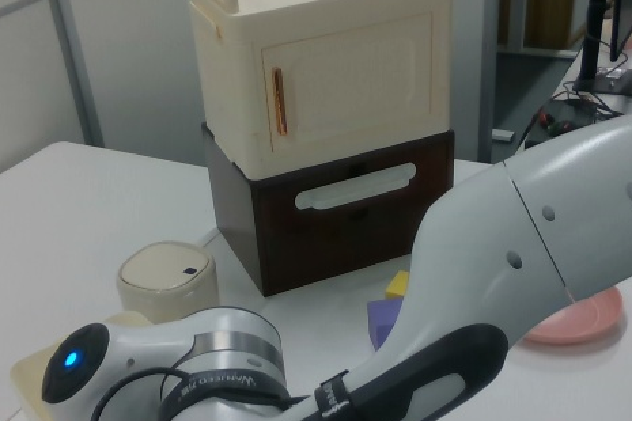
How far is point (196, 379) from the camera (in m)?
0.585
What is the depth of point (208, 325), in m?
0.621
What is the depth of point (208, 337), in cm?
61.2
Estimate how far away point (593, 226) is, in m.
0.514
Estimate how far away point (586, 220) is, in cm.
51.4
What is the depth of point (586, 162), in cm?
52.1
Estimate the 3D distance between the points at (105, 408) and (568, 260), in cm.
33.6
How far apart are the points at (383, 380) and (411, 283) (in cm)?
7.0
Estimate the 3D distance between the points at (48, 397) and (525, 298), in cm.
34.4
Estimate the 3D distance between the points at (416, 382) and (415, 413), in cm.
2.6
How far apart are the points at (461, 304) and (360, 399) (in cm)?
8.7
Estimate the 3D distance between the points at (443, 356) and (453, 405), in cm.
4.9
